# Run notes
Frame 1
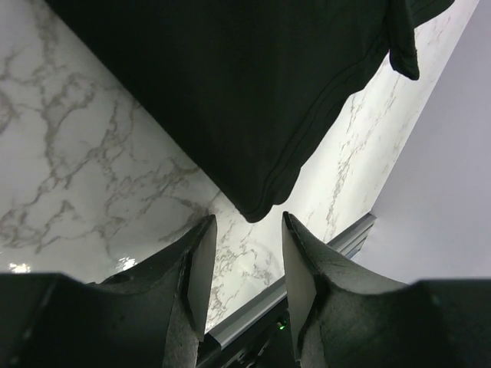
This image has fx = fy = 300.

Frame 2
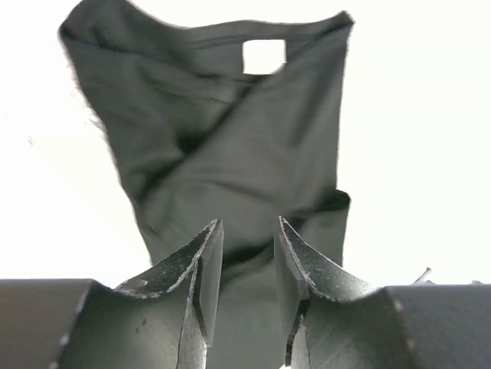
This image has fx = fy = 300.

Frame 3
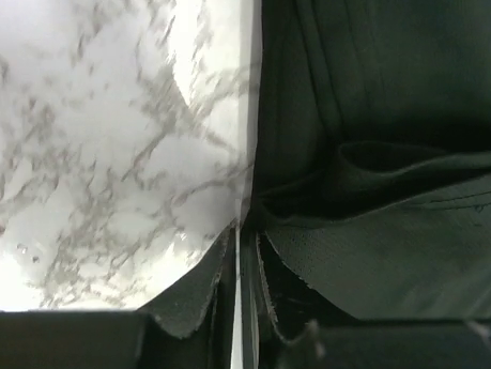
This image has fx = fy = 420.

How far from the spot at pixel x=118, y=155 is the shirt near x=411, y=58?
The distance is about 9.7 cm.

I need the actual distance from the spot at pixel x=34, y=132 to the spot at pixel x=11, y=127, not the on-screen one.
About 0.5 cm, straight-line.

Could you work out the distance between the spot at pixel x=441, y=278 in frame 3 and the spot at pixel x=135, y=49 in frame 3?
Roughly 18.3 cm in a straight line.

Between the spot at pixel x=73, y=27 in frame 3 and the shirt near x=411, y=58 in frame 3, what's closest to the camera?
I'd say the spot at pixel x=73, y=27 in frame 3.

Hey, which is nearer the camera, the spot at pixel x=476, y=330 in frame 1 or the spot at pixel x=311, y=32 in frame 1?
The spot at pixel x=476, y=330 in frame 1.

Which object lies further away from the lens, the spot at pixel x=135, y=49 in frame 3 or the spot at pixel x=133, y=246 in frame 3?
The spot at pixel x=133, y=246 in frame 3 is the farther one.

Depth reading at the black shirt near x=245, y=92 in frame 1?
Somewhere near 11.6 cm.

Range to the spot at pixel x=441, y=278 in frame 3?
20.9 cm from the camera.

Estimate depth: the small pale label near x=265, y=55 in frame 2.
Somewhere near 23.5 cm.

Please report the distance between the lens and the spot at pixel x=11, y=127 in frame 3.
10.2 cm, roughly.

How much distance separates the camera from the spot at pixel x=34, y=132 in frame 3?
That's 10.5 cm.

